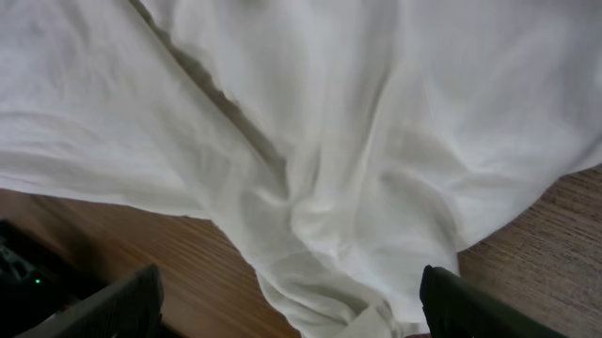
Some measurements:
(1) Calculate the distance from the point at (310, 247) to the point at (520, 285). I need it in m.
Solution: Close to 0.109 m.
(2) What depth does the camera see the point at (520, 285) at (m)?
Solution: 0.149 m.
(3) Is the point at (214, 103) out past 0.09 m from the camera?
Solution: yes
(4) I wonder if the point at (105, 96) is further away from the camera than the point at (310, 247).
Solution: yes
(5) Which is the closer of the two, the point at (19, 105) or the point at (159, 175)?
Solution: Going with the point at (159, 175).
